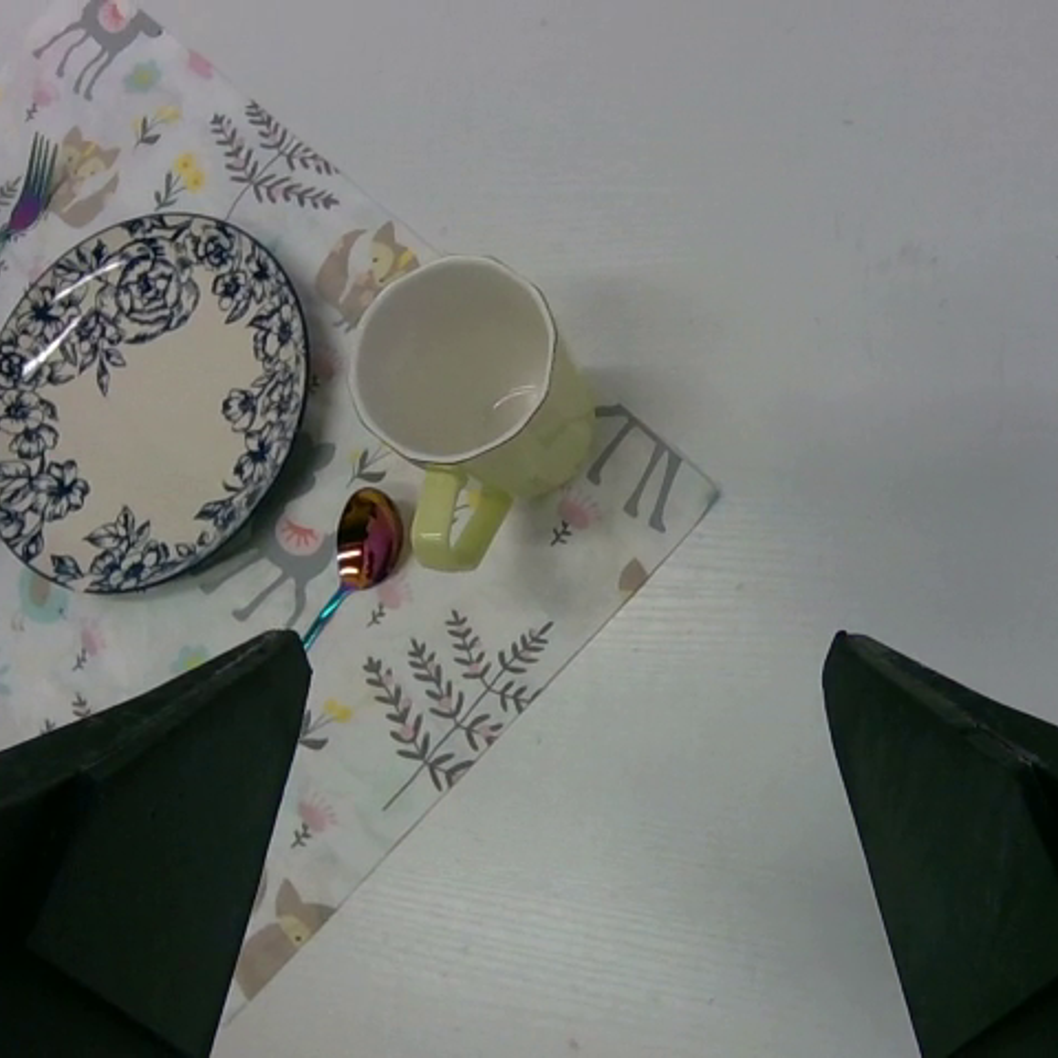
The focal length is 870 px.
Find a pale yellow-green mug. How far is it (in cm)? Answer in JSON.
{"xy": [466, 380], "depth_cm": 37.3}
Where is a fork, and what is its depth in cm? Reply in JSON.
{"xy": [40, 181], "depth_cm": 54.3}
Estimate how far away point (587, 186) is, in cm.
44.7
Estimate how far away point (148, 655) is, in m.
0.46
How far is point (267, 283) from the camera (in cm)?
46.6
